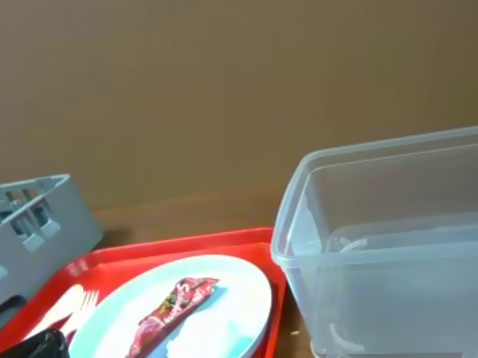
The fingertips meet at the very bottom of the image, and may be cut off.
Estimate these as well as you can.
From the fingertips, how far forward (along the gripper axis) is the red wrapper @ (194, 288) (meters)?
0.279 m
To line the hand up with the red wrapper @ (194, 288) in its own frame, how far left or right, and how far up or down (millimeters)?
left 85 mm, down 194 mm
